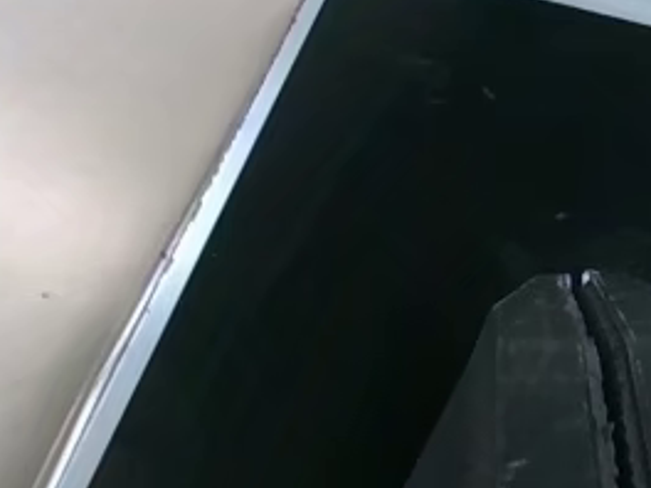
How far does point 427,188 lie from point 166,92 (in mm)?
44

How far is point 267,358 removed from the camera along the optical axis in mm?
111

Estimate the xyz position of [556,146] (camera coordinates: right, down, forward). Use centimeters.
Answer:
(2.8, -1.2, 11.8)

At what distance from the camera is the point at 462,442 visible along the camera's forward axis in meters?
0.066

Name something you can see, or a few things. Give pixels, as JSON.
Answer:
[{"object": "white smartphone", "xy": [385, 333]}]

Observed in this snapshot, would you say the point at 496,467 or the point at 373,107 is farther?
the point at 373,107

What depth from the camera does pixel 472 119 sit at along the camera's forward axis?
12.1 cm

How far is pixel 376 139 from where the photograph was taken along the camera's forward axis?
125 millimetres

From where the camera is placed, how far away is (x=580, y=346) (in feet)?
0.237

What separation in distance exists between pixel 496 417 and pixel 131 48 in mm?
98

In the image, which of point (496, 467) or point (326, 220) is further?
point (326, 220)

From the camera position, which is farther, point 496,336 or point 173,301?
point 173,301

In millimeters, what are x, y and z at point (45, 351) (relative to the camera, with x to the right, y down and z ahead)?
(-33, 13, 124)

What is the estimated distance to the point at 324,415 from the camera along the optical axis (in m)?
0.104

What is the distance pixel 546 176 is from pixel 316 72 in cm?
3.5

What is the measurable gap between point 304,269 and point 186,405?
0.021 meters

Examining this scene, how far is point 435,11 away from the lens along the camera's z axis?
12.9 cm

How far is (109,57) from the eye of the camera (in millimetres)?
147
